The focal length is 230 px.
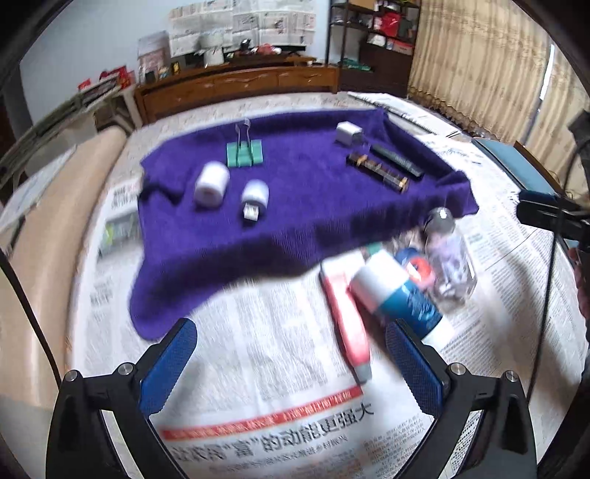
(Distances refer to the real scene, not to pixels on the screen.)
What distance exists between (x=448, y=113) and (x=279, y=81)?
1.852 meters

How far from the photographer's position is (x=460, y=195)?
0.194 metres

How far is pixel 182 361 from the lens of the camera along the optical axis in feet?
0.291

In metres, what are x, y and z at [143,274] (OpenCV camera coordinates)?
(-0.099, 0.012, 0.128)

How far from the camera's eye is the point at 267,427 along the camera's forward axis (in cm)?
10.8

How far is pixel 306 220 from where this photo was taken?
0.150 metres

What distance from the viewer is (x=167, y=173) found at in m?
0.194

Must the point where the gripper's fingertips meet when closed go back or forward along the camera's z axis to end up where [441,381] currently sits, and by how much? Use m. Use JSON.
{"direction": "back", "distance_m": 0.073}

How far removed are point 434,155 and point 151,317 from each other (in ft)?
1.150

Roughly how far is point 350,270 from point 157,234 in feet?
0.488

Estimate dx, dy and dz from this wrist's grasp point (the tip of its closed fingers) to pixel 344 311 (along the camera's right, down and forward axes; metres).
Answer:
(0.035, 0.001, 0.012)

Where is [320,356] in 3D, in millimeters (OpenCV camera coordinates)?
(19, 64, 135)

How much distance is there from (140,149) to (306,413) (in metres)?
0.445

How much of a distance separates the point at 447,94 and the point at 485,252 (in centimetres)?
266.2

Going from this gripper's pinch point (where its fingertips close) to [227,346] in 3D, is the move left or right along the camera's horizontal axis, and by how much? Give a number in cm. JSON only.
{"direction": "left", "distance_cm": 4.2}

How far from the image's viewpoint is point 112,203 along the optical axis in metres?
0.222

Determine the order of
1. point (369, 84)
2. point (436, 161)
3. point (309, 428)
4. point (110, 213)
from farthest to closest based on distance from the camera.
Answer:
point (369, 84) > point (436, 161) > point (110, 213) > point (309, 428)

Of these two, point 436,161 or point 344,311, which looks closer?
point 344,311

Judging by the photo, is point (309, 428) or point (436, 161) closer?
point (309, 428)

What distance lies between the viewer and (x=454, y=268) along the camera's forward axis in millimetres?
152

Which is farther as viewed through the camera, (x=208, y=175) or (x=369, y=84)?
(x=369, y=84)

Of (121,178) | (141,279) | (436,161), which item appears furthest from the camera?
(121,178)

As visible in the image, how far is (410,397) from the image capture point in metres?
0.116

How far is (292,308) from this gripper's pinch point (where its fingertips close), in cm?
2.3

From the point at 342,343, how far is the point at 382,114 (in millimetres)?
341

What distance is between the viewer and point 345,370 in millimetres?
129

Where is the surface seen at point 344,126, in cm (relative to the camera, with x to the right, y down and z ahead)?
(7.1, -17.5, 26.4)
